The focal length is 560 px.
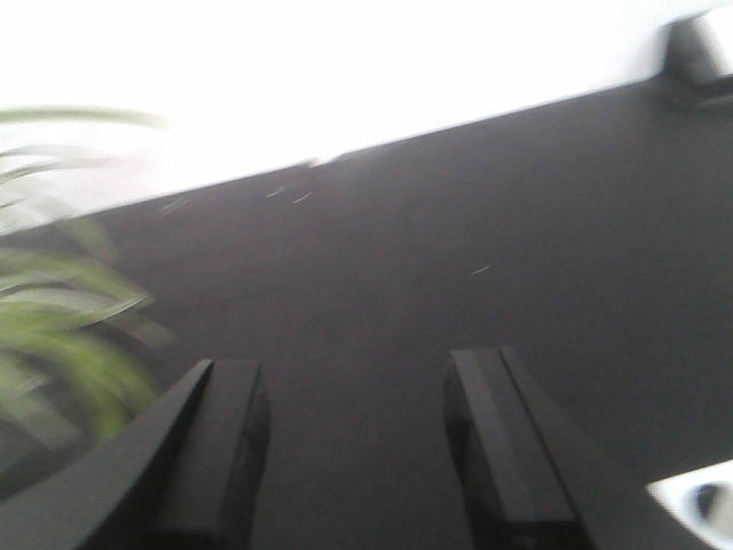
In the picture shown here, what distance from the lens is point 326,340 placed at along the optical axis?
1.521 ft

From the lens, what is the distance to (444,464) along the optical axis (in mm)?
359

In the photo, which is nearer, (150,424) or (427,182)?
(150,424)

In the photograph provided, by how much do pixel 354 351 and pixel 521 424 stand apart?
0.364m

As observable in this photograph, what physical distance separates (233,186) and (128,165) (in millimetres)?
124

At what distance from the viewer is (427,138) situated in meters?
0.714

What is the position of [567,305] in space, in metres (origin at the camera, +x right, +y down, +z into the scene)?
(0.168, 0.043, 0.447)

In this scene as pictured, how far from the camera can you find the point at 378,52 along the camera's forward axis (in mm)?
657

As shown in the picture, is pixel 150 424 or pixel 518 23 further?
pixel 518 23

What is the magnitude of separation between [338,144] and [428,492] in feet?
1.531

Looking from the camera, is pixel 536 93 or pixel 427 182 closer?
pixel 427 182

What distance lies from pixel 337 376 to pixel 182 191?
0.389 metres

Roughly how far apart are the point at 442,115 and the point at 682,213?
1.008 feet

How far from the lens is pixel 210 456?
0.288ft

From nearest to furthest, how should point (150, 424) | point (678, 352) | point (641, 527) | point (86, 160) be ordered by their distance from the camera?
point (641, 527)
point (150, 424)
point (678, 352)
point (86, 160)

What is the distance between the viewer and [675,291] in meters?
0.440

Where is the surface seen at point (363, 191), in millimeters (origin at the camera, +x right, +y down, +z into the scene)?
(11, -67, 640)

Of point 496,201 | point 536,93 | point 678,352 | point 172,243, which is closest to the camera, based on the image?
point 678,352

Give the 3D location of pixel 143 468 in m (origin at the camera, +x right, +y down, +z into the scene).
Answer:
(-0.029, 0.030, 0.077)

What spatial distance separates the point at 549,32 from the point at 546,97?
82mm

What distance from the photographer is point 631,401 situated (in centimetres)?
36.9

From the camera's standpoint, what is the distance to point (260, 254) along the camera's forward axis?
57.9cm

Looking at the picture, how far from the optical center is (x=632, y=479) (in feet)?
0.253
